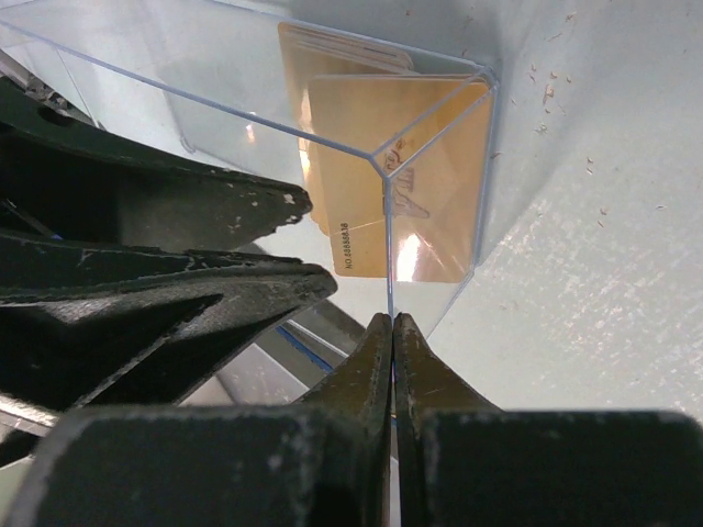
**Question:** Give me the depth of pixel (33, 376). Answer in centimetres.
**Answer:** Somewhere near 12.5 cm.

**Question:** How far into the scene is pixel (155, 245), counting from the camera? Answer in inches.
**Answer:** Close to 6.8 in.

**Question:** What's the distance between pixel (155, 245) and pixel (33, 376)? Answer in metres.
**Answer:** I'd say 0.059 m.

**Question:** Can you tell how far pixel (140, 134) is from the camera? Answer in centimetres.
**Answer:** Depth: 32.5 cm.

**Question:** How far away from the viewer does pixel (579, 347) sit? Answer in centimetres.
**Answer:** 18.6 cm from the camera.

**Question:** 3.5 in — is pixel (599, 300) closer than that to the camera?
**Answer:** nope

